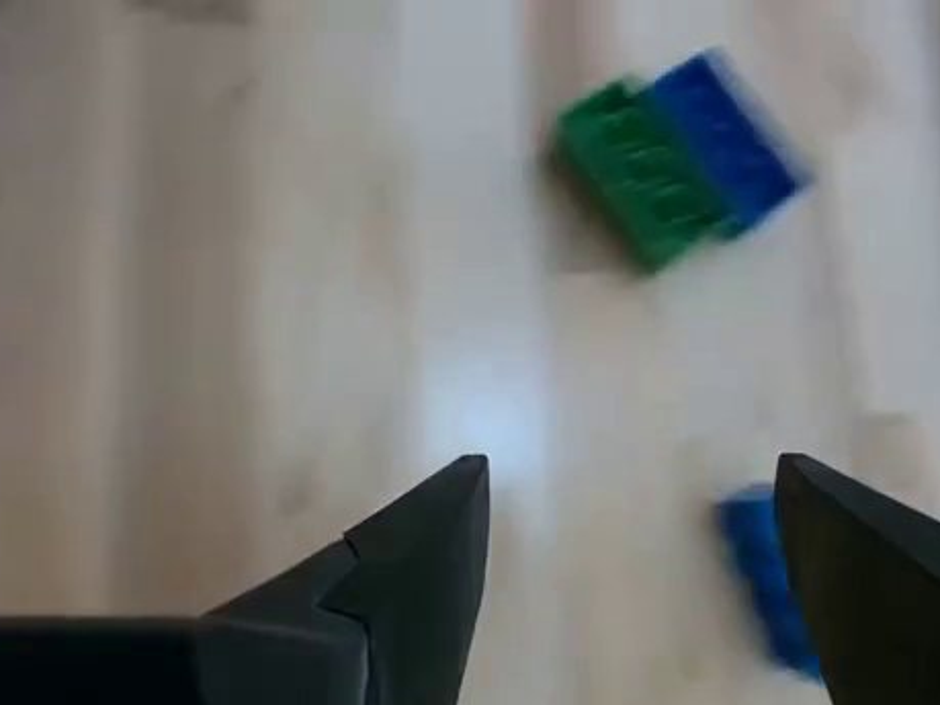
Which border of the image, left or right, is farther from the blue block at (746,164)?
Left.

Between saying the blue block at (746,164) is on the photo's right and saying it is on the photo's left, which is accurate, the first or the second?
The first.

